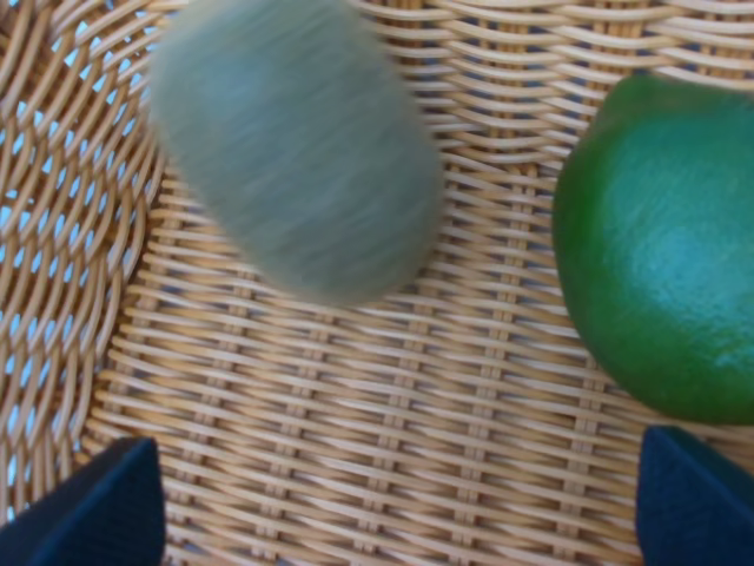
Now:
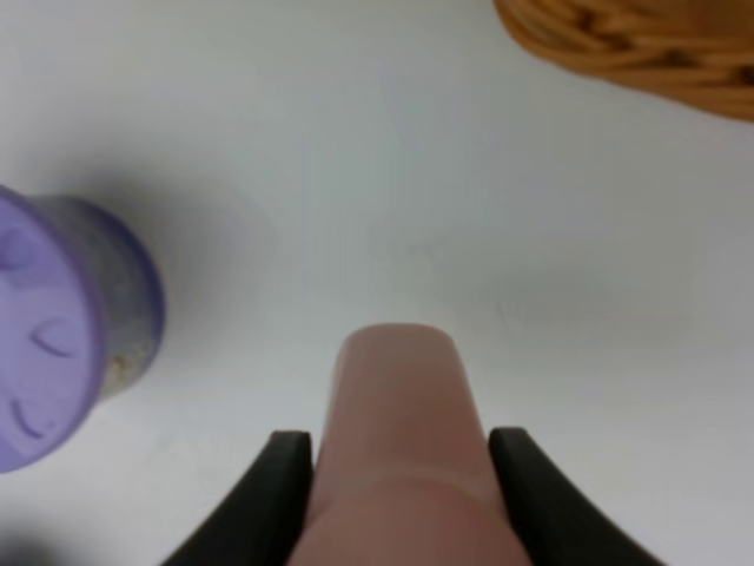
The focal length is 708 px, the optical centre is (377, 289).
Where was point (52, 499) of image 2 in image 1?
out of view
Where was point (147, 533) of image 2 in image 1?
out of view
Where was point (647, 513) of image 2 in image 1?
out of view
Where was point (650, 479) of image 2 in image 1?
out of view
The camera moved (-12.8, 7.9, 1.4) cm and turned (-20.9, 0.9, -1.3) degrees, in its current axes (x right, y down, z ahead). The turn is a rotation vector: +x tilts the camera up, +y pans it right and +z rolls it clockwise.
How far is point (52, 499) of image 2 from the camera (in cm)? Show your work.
Match in image 1: out of view, so can't triangulate
Estimated depth: about 23.9 cm
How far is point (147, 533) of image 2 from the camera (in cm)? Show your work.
Match in image 1: out of view, so can't triangulate
Estimated depth: about 23.9 cm
